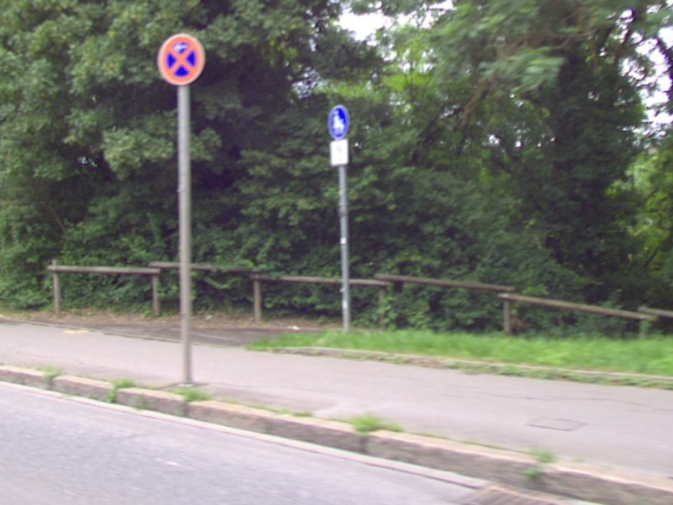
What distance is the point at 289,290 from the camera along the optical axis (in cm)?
1430

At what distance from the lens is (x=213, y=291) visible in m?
15.0

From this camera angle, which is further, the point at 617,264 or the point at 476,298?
the point at 617,264

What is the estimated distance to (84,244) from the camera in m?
14.4

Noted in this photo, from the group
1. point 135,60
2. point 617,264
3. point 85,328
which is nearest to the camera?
point 135,60

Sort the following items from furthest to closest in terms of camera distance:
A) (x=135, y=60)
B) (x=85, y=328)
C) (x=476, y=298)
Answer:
(x=476, y=298) > (x=85, y=328) > (x=135, y=60)

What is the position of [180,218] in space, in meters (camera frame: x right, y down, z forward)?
(-2.64, -0.57, 14.52)

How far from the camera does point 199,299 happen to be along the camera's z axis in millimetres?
14150

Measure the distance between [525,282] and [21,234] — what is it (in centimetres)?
830

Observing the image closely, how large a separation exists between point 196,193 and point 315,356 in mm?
6139

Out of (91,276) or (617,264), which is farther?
(617,264)

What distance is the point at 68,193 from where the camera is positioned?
15201mm

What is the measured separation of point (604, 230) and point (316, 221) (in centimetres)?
836

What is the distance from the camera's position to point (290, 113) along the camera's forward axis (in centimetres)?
1401

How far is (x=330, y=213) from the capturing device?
13.9 meters

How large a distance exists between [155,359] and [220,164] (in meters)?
4.72

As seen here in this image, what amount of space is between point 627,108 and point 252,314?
401 inches

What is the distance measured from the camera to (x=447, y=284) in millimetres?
14367

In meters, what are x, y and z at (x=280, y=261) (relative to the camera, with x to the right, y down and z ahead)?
(-0.91, 0.14, 14.04)

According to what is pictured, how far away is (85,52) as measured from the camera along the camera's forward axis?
1245cm

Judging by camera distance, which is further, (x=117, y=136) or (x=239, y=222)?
(x=239, y=222)

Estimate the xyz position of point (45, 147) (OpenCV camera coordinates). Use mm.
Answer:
(-4727, -1656, 13836)

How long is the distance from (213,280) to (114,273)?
170cm
